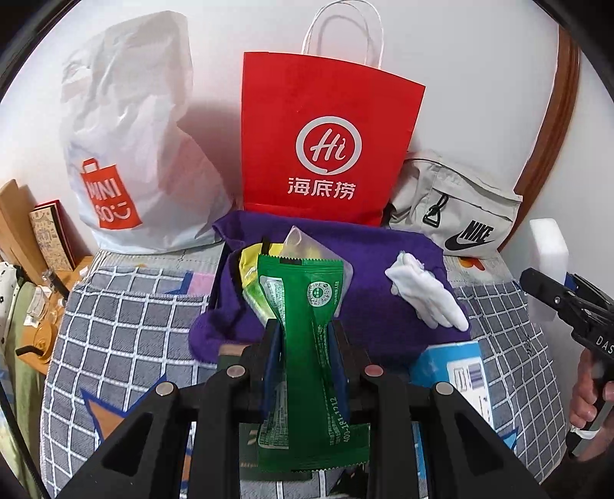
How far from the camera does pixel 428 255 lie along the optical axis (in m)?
0.353

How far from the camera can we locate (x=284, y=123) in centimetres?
24.7

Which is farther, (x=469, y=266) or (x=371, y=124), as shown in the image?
(x=469, y=266)

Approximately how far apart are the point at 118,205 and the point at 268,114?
21.0 centimetres

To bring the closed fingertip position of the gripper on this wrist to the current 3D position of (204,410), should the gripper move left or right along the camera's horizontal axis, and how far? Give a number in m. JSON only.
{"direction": "left", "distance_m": 0.029}

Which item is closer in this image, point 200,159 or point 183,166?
point 183,166

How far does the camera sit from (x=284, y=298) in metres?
0.125

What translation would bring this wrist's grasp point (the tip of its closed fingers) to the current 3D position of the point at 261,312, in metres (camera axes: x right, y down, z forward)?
(-0.044, 0.014, 0.115)

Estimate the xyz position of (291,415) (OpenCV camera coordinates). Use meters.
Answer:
(-0.005, 0.066, 0.090)

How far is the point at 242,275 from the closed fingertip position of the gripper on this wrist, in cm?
16.6

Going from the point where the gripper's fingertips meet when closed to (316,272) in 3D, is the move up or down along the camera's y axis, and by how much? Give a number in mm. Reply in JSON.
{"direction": "up", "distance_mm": 31}

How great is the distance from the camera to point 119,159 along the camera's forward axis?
167 mm

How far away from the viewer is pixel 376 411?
0.061 metres

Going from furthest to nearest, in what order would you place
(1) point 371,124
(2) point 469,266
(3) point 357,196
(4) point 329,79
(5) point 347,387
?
(2) point 469,266 → (3) point 357,196 → (1) point 371,124 → (4) point 329,79 → (5) point 347,387

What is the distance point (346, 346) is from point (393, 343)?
21.3 centimetres

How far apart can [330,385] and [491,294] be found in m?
0.454

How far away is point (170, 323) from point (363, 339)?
9.34 inches

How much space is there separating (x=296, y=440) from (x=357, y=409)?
4.2 cm

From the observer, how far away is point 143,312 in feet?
0.825

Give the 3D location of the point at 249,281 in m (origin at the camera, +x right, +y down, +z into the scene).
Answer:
(-0.063, 0.017, 0.270)

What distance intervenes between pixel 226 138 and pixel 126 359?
368mm

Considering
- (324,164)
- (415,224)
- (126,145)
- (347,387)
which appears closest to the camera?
(347,387)

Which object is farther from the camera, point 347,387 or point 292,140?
point 292,140

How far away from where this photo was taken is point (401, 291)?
0.303 meters

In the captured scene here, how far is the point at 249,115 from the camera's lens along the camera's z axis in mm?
237

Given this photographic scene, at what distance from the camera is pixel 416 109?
0.751 ft

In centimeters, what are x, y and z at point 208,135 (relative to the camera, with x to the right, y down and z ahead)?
(-16.3, -22.5, 33.7)
